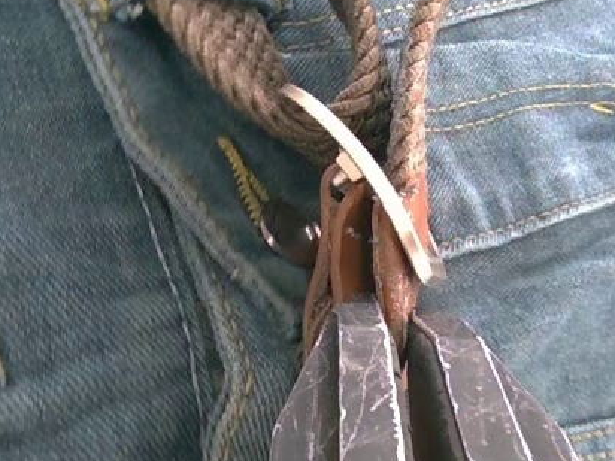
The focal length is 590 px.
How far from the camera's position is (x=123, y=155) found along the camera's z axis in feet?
0.393

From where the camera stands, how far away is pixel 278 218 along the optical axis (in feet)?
0.403

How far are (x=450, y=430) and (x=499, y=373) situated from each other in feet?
0.043

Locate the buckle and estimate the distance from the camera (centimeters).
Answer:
(388, 200), 9.4 centimeters

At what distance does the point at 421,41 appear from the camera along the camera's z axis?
0.108 metres

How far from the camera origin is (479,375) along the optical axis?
0.072m

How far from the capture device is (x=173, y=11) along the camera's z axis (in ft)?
0.398

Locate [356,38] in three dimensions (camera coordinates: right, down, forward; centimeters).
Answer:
(1.0, -3.9, 11.9)

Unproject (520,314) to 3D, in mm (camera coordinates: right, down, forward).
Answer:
(57, 22, 151)

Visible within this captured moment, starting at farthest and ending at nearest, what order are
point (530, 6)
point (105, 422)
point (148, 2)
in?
point (530, 6) → point (148, 2) → point (105, 422)

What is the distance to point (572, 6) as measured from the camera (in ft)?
0.656

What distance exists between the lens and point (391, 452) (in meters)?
0.060

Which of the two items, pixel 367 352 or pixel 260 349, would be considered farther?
pixel 260 349

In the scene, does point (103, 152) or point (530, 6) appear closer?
point (103, 152)

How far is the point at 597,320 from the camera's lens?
6.42 inches

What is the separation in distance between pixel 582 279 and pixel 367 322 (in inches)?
4.17

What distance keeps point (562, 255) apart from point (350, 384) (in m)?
0.116

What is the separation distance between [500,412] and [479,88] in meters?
0.123
